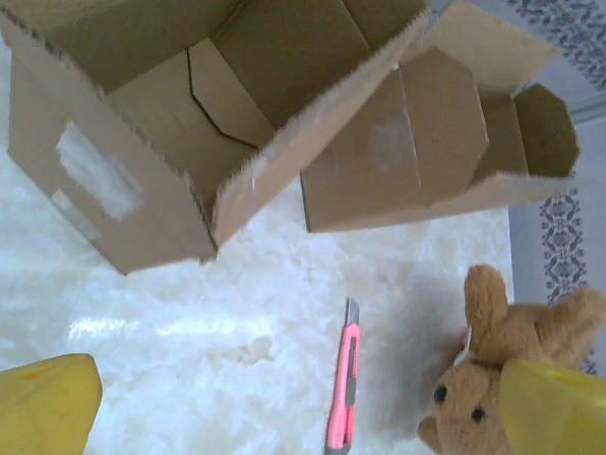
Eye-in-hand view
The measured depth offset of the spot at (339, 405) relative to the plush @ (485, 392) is 63 mm.
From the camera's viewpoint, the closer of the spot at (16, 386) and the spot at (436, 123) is the spot at (16, 386).
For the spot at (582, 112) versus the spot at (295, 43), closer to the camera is the spot at (295, 43).
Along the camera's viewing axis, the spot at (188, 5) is 289 mm out.
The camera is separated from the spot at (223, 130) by 421 mm.
